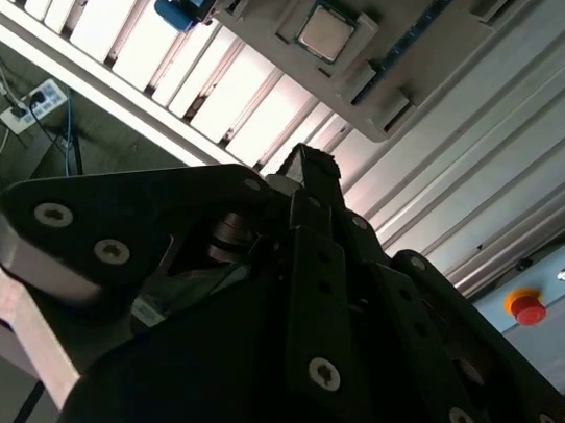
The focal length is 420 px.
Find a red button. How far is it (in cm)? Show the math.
Position in the image: (529, 313)
Opposite edges: (518, 298), (537, 323)
Apparent size = sqrt((537 - 518)^2 + (323 - 298)^2) = 31 px
Real size ≈ 3.0 cm
Distance from the camera = focal length * real size / apparent size = 420 * 3.0 / 31 = 40.6 cm
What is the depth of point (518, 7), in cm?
31.7
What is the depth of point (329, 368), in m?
0.068
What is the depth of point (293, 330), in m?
0.070
